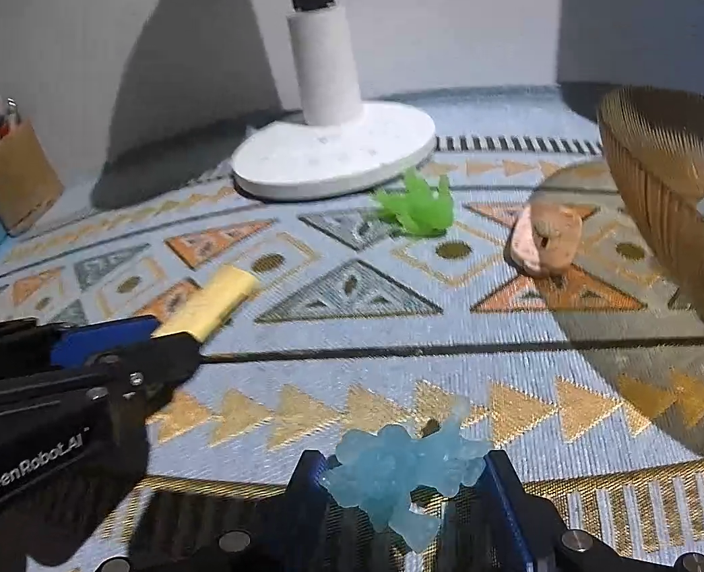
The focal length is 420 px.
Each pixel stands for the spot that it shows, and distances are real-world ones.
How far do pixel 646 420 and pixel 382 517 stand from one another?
105 millimetres

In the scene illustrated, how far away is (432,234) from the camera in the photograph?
0.221m

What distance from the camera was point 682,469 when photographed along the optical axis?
102 millimetres

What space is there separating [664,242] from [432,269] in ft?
0.357

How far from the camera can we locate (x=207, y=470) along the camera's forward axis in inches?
5.49

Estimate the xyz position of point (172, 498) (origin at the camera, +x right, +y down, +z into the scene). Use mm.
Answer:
(-71, 77, 133)

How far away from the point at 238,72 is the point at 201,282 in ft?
0.859

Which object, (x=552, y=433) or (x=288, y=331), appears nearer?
(x=552, y=433)

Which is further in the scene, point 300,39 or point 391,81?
point 391,81

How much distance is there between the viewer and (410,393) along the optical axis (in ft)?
0.492

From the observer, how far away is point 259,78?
0.377 m

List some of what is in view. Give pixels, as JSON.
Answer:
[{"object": "cardboard pen holder", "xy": [18, 174]}]

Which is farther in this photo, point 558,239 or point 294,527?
point 558,239

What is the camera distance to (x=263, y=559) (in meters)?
0.069

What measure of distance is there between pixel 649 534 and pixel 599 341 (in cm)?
8.4

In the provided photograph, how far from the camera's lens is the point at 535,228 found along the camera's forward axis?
0.647ft

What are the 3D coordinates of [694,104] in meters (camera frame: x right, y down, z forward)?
(0.231, -0.143, 0.200)

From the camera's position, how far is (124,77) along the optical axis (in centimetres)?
37.0
